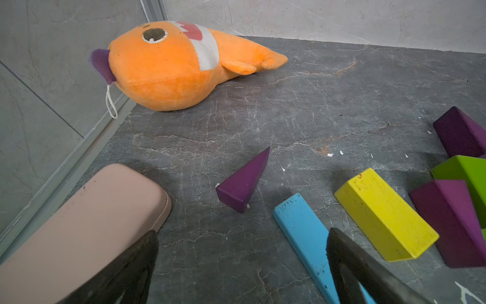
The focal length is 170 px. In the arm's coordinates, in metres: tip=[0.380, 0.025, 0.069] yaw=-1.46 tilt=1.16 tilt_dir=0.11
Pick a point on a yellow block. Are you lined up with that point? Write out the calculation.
Yellow block: at (395, 229)
Spot straight below the gripper: (243, 258)
Error right in the picture ≈ 0.112 m
Error up in the picture ≈ 0.012 m
Picture right, in the arm's axes = (cos(yaw), sin(yaw)) = (cos(-1.46), sin(-1.46)) = (0.111, -0.994)
Picture up, in the arm's axes = (-sin(yaw), cos(yaw)) = (0.994, 0.111)
Move = error right · picture right + error up · picture up = 0.112 · (0.111, -0.994) + 0.012 · (0.994, 0.111) = (0.024, -0.110) m
Goal = tip + move = (0.380, 0.025) + (0.024, -0.110) = (0.404, -0.085) m
Length of the move = √(0.024² + (-0.110)²) = 0.113 m
Lined up (within 0.02 m)? 0.113 ≥ 0.02, so no
